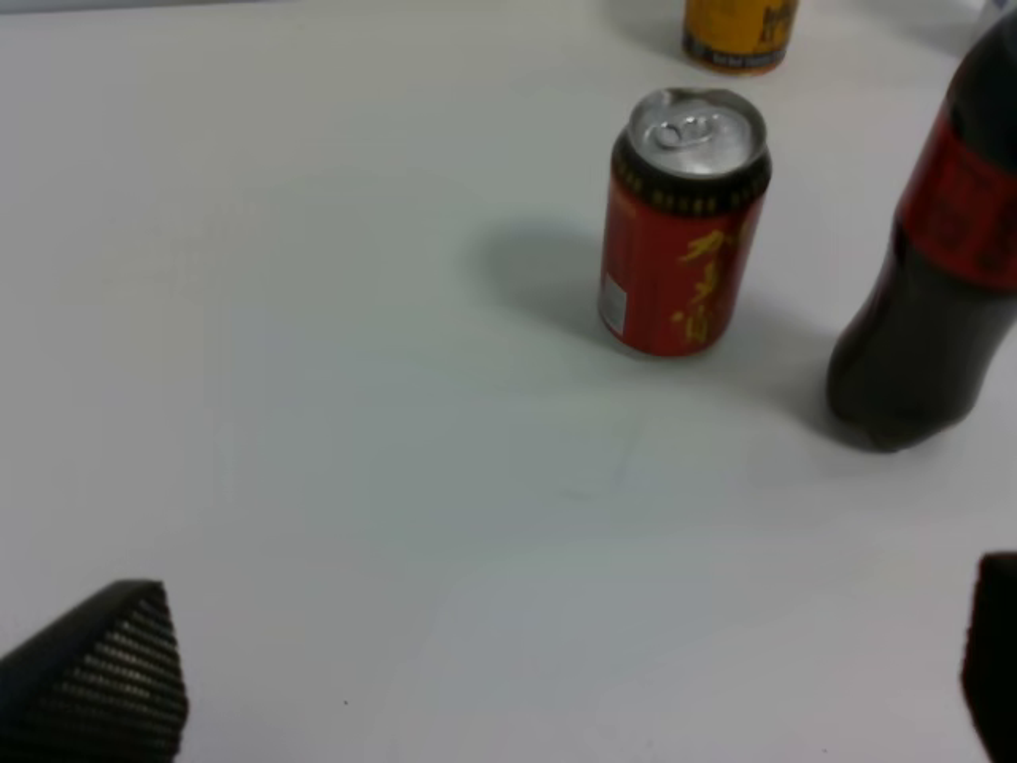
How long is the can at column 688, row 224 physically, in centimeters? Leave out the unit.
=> 12.0
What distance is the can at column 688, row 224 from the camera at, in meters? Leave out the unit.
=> 0.386
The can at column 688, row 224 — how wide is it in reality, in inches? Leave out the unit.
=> 2.4
